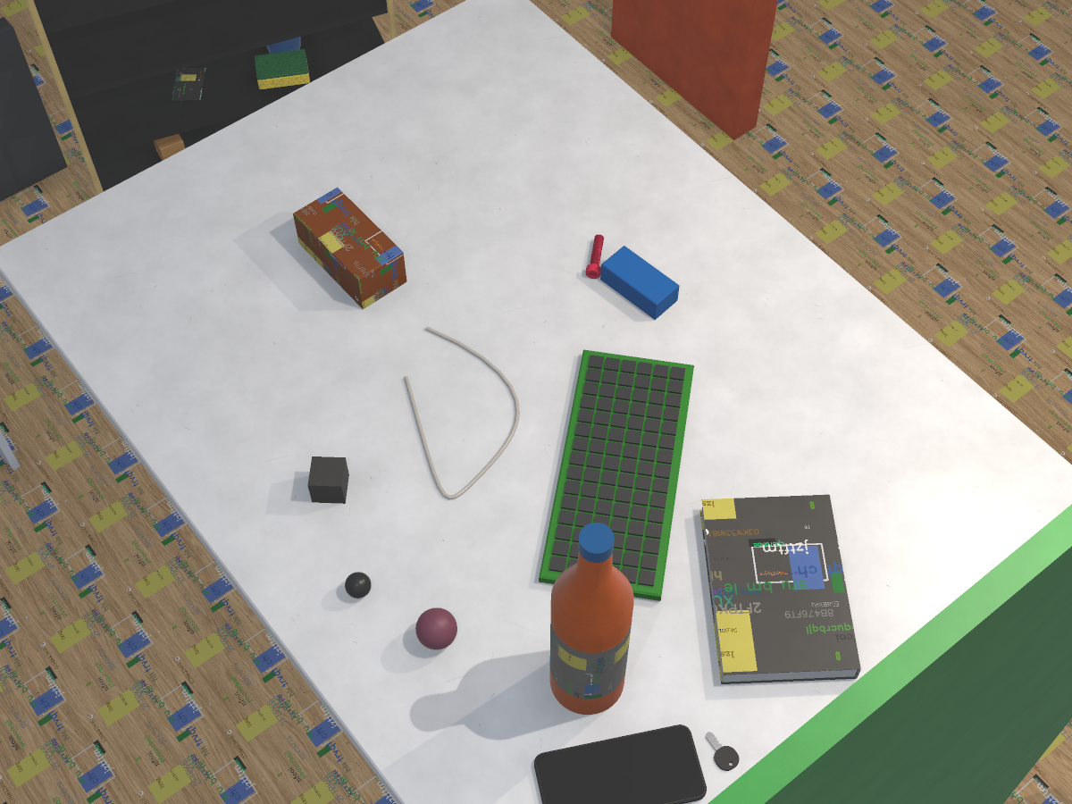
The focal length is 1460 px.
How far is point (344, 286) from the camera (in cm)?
176.3
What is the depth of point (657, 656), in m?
1.51
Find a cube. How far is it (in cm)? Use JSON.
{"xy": [328, 480], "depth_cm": 158.1}
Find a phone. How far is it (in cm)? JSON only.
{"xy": [624, 770], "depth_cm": 143.0}
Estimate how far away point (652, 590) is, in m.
1.53
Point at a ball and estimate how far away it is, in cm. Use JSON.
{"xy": [357, 585], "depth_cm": 152.3}
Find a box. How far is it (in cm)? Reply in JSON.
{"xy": [350, 247], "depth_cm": 173.4}
